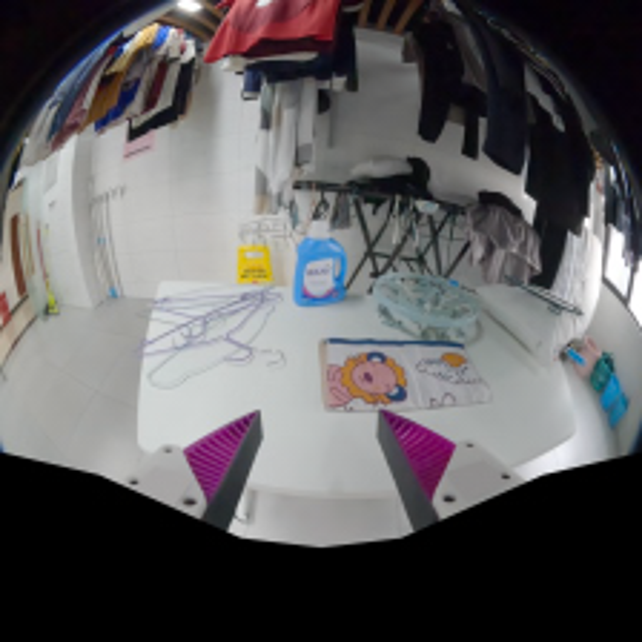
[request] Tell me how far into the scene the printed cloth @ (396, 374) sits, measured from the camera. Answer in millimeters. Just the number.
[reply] 465
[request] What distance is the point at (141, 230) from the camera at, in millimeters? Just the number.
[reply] 1638
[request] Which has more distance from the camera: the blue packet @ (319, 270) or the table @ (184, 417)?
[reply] blue packet
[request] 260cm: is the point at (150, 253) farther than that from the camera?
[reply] no
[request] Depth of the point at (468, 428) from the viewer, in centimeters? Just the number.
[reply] 35.2
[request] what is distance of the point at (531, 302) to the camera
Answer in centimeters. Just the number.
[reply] 56.2
